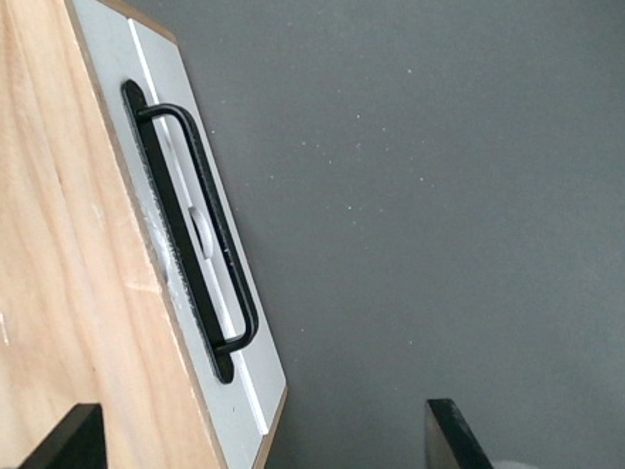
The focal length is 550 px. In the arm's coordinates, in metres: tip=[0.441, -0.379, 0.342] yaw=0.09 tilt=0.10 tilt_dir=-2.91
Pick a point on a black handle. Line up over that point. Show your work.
Black handle: pixel (219, 347)
Spot straight below the gripper: (328, 257)
Offset right in the picture ≈ -0.063 m
Offset up in the picture ≈ -0.035 m
Picture right, in the arm's axes = (cos(yaw), sin(yaw)) = (cos(0.09), sin(0.09)) = (0.996, 0.090)
Picture up, in the arm's axes = (-sin(yaw), cos(yaw)) = (-0.090, 0.996)
Move = offset right × picture right + offset up × picture up = -0.063 × (0.996, 0.090) + (-0.035) × (-0.090, 0.996) = (-0.060, -0.041) m
New position = tip + move = (0.441, -0.379) + (-0.060, -0.041) = (0.381, -0.420) m
Length of the move = √((-0.060)² + (-0.041)²) = 0.073 m
Lined up to begin with (within 0.02 m)? 0.073 ≥ 0.02, so no
